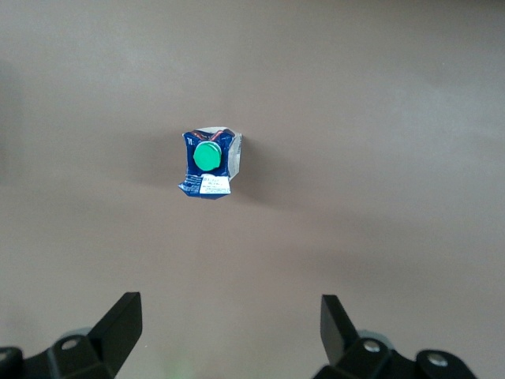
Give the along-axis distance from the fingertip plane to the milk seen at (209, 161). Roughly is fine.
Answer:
20 centimetres
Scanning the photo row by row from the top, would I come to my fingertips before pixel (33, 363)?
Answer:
yes
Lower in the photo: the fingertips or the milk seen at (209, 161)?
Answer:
the fingertips
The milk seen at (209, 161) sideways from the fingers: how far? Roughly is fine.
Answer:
4 centimetres to the left
